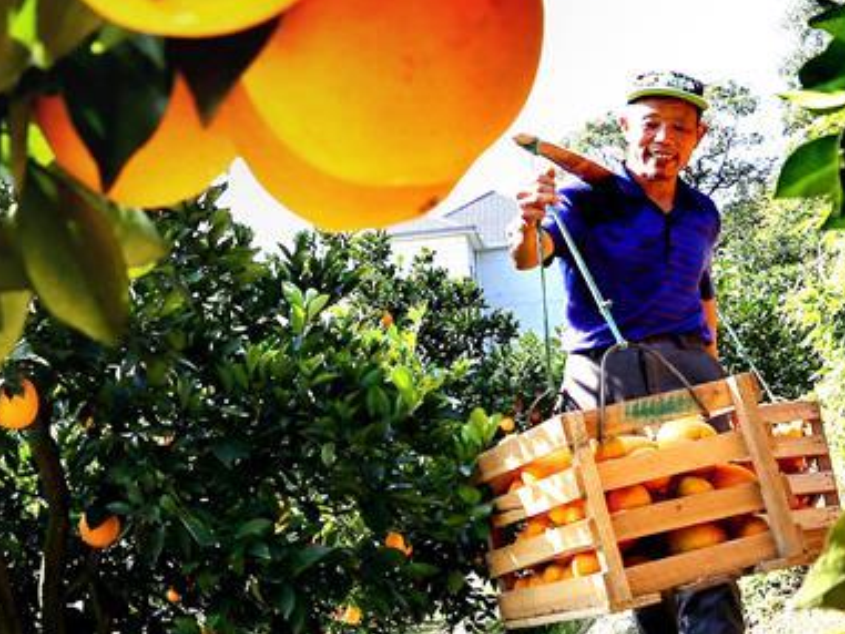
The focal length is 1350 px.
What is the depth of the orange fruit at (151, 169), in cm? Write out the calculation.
Edge pixels: (53, 160), (228, 140)
Physical size ≈ 6.8 cm
Apparent size = √((228 − 53)² + (160 − 140)²) = 176 px
Depth = focal length × physical size / apparent size = 1350 × 6.8 / 176 = 52.2 cm
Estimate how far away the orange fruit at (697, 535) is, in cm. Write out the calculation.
Edge pixels: (669, 543), (725, 531)
Physical size ≈ 14.3 cm
Apparent size = √((725 − 669)² + (543 − 531)²) = 57 px
Depth = focal length × physical size / apparent size = 1350 × 14.3 / 57 = 338.7 cm
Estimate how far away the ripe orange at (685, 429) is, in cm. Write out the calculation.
Edge pixels: (654, 439), (716, 431)
Physical size ≈ 16.2 cm
Apparent size = √((716 − 654)² + (439 − 431)²) = 63 px
Depth = focal length × physical size / apparent size = 1350 × 16.2 / 63 = 347.1 cm
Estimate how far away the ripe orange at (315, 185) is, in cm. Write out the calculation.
Edge pixels: (216, 115), (426, 214)
Physical size ≈ 8.9 cm
Apparent size = √((426 − 216)² + (214 − 115)²) = 232 px
Depth = focal length × physical size / apparent size = 1350 × 8.9 / 232 = 51.8 cm
